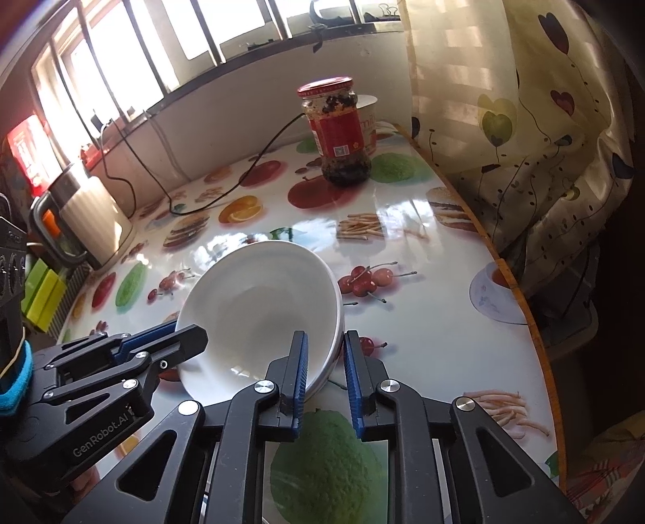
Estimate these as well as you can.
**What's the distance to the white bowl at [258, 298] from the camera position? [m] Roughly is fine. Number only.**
0.16

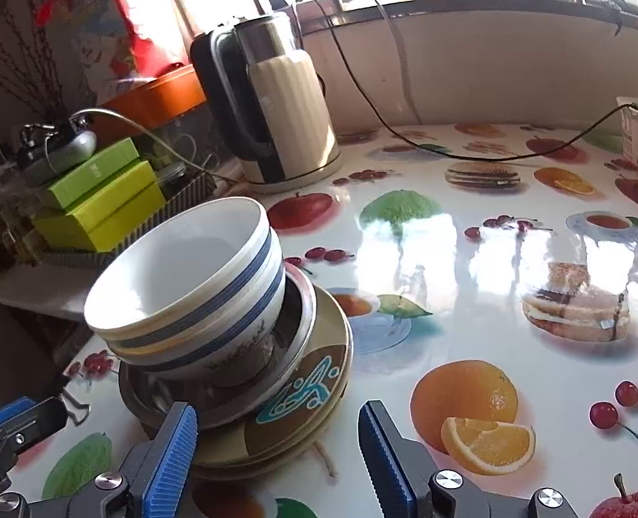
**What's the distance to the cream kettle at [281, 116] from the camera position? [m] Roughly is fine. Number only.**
0.43

